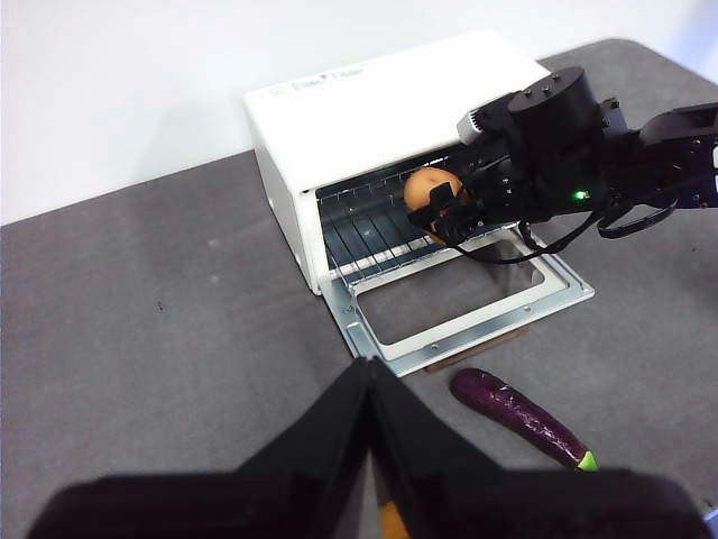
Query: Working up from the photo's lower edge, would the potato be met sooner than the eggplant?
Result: No
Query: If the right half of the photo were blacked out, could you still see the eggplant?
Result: No
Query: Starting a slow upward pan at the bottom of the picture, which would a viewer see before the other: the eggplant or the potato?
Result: The eggplant
